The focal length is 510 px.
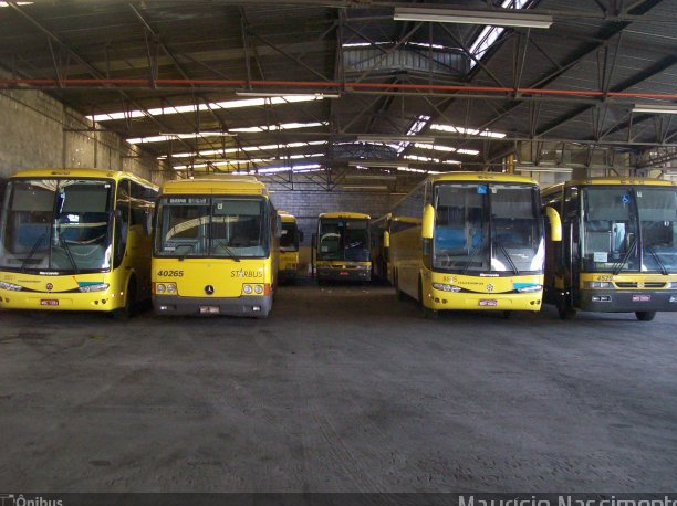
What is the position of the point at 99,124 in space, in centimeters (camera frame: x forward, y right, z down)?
(1880, -890, -479)

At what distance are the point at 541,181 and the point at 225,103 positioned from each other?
15.8 meters

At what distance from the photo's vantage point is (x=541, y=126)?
21820 mm

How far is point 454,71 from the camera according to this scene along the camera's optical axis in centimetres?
1678

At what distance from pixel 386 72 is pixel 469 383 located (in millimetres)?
12887

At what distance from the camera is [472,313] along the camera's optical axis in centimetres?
1330

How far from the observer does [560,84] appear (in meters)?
16.6

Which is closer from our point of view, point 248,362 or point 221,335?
point 248,362

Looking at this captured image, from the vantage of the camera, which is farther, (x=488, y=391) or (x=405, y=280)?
(x=405, y=280)

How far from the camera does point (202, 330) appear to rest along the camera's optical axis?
10323 mm

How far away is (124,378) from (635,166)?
2617 centimetres

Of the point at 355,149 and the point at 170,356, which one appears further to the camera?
the point at 355,149

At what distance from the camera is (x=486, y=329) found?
10951 millimetres

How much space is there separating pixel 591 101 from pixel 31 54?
14436mm

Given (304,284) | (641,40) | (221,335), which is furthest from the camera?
(304,284)

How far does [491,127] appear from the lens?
21.9 m

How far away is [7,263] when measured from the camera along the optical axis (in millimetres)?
10203

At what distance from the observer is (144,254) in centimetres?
1282

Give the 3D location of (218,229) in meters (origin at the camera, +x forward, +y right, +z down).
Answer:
(10.50, -2.49, -0.49)

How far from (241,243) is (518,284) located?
5.83 meters

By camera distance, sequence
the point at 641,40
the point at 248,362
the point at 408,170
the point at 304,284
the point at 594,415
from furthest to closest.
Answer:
1. the point at 408,170
2. the point at 304,284
3. the point at 641,40
4. the point at 248,362
5. the point at 594,415

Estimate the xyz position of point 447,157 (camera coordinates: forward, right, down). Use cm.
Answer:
(2845, 611, -537)

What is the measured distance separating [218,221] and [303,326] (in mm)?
2899
